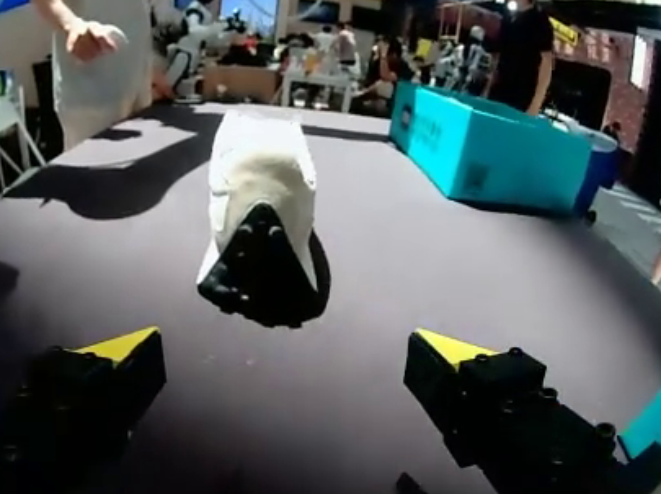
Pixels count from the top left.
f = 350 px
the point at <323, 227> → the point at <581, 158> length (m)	0.50
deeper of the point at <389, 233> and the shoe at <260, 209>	point at <389, 233>
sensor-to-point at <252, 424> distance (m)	0.17
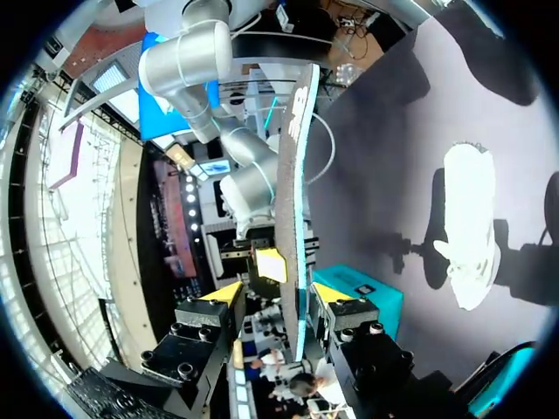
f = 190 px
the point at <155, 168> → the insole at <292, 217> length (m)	6.54
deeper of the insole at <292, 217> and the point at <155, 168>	point at <155, 168>
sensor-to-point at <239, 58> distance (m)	1.28
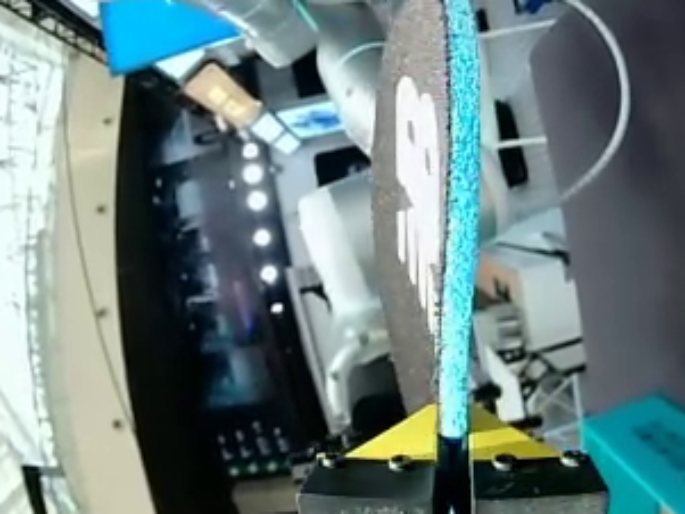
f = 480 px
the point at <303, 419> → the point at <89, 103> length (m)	4.73
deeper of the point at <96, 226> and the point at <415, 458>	point at <96, 226>
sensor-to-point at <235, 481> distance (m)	5.81
